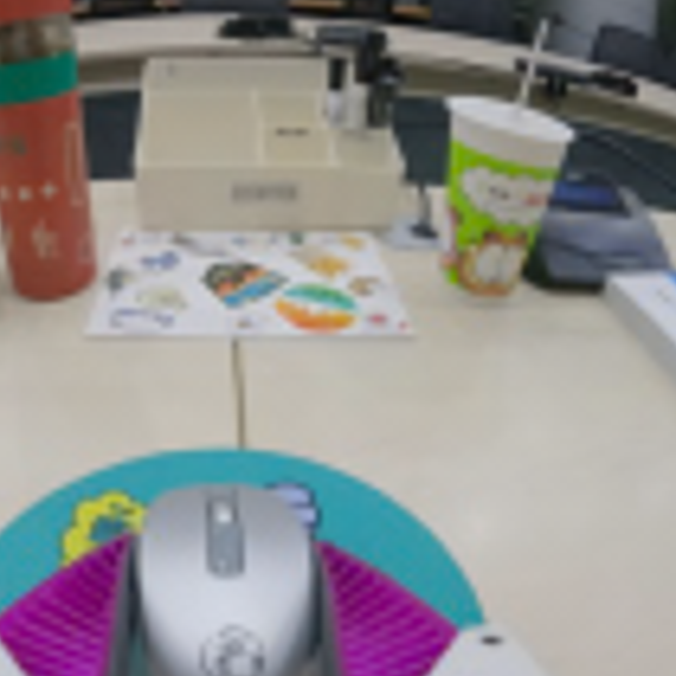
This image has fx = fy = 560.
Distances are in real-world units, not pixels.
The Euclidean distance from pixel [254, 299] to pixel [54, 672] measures twelve inches.
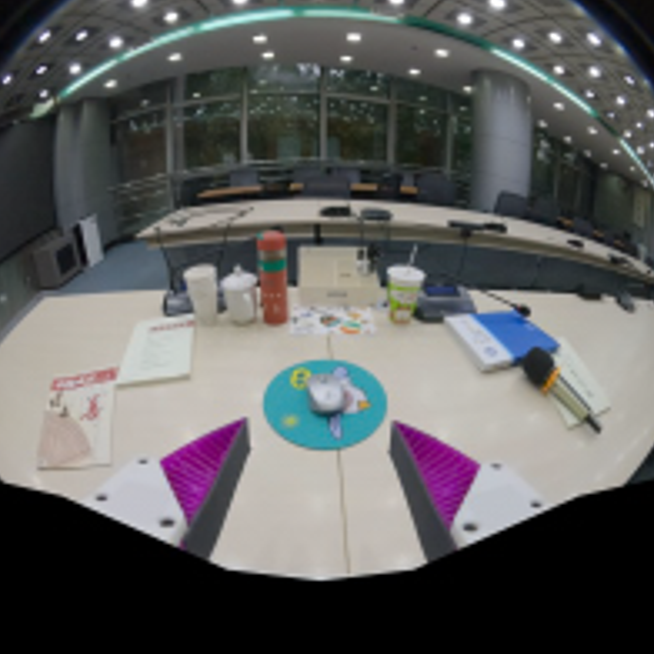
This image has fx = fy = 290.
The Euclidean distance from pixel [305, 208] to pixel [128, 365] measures seventy inches.
